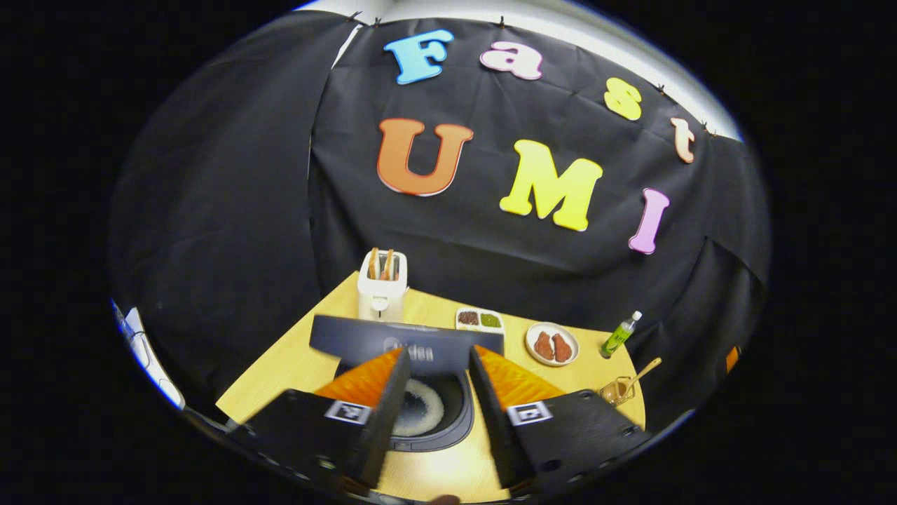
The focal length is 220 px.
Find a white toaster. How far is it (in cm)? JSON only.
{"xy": [382, 294], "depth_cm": 48.2}
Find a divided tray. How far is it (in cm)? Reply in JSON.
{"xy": [478, 321], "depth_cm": 63.6}
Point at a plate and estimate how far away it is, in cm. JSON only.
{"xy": [553, 345], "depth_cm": 56.9}
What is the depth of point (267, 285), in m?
0.645
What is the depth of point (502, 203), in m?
0.695
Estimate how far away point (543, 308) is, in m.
0.820
